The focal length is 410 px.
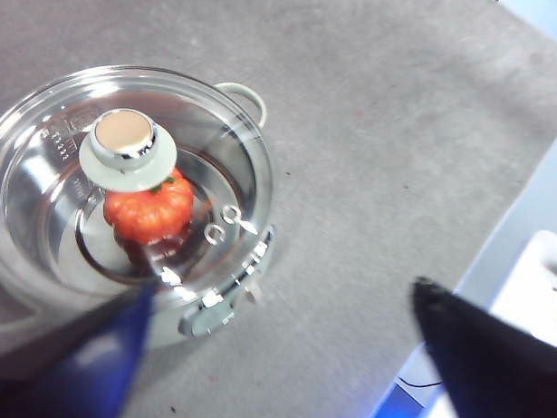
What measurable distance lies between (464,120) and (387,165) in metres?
0.169

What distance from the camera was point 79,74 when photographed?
0.380 metres

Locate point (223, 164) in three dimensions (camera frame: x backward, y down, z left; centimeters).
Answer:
(-42.4, -4.6, 5.7)

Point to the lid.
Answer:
[133, 185]

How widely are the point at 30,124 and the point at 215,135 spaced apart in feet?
0.525

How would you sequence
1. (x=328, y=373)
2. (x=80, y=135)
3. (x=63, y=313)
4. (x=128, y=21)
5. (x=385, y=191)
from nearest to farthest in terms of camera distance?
(x=63, y=313), (x=80, y=135), (x=328, y=373), (x=385, y=191), (x=128, y=21)

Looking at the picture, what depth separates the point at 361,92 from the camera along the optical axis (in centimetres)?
63.5

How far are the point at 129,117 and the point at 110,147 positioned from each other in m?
0.028

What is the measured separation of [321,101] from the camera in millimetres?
614

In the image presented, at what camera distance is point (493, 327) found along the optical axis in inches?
3.17

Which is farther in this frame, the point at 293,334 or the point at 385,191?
the point at 385,191

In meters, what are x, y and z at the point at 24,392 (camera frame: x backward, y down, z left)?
(-0.054, 0.024, 0.033)

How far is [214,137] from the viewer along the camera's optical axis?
41.5 cm

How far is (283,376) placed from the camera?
0.428 meters

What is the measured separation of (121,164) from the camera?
0.305m

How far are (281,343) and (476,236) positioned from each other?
11.84 inches

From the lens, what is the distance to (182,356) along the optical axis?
84 millimetres
